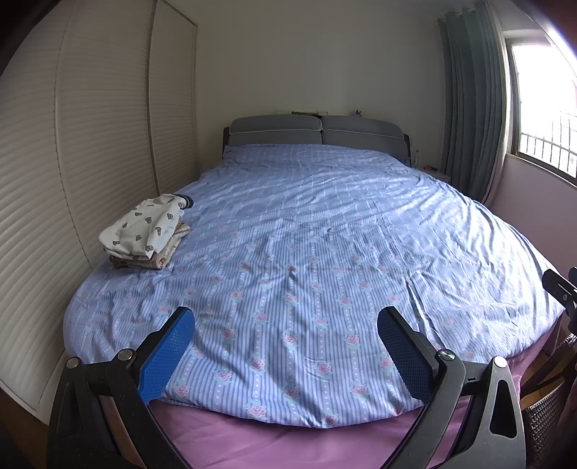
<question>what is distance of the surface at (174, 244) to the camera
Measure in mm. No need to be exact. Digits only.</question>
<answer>561</answer>
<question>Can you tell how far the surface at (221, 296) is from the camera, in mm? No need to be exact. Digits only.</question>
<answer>406</answer>
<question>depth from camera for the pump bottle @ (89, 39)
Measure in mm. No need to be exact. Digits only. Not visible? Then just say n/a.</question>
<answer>n/a</answer>
